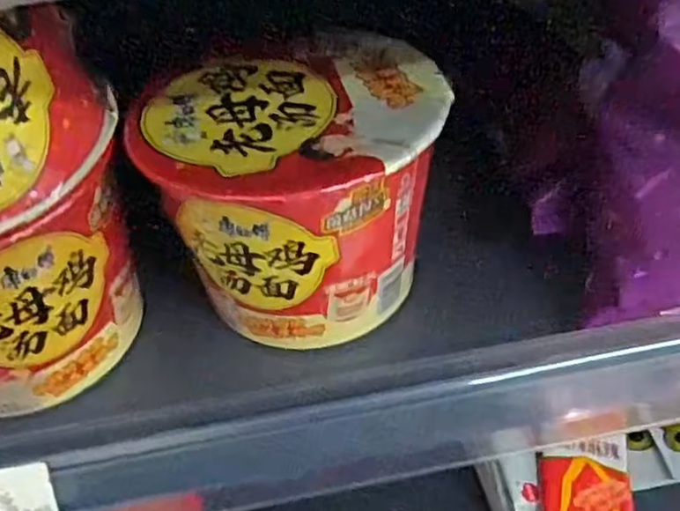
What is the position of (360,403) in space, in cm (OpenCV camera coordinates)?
(1.0, 7.2, 32.7)

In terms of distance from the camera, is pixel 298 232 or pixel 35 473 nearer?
pixel 298 232

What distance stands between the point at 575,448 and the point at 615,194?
0.29 m

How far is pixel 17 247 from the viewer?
23.8 cm

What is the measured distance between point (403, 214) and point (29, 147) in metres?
0.14

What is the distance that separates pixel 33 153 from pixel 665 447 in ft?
1.70

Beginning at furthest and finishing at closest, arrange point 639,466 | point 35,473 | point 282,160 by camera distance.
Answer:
point 639,466
point 35,473
point 282,160

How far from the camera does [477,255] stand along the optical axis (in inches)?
13.17

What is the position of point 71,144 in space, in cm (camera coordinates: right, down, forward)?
(-9.8, -4.1, 24.8)

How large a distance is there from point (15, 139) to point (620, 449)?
496mm

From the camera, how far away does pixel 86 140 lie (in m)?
0.26

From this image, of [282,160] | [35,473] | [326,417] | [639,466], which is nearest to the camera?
[282,160]

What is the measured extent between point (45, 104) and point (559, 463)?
0.45 meters

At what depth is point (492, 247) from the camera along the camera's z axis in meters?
0.33

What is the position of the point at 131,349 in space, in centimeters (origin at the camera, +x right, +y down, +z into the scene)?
(-10.1, 4.5, 32.8)

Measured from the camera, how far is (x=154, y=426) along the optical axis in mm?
307

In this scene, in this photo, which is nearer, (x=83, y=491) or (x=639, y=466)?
(x=83, y=491)

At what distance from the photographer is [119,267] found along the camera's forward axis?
30.0cm

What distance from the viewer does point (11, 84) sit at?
0.22 meters

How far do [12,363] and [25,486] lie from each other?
0.06 m

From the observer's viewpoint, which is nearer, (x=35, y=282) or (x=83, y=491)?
(x=35, y=282)

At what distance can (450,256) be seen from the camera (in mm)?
339

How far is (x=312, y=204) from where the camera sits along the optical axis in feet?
0.79
